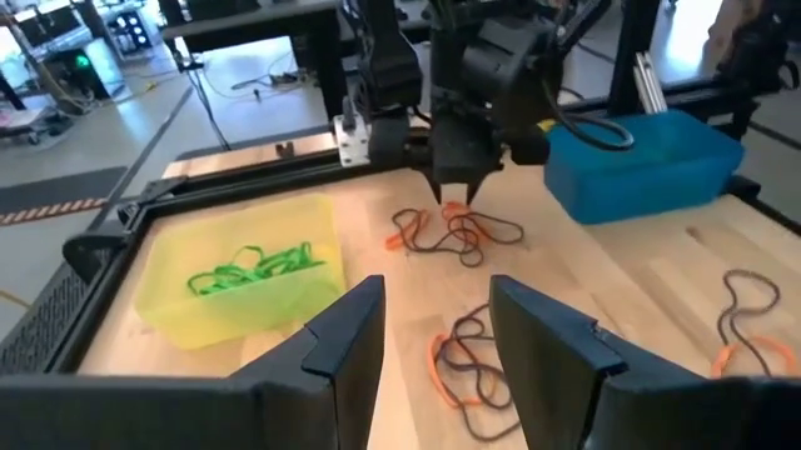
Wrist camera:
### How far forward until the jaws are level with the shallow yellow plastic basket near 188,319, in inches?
The remaining forward travel before the fingers are even with the shallow yellow plastic basket near 188,319 is 8.2 in.

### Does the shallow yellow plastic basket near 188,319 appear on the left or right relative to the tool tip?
Relative to the gripper, the shallow yellow plastic basket near 188,319 is on the left.

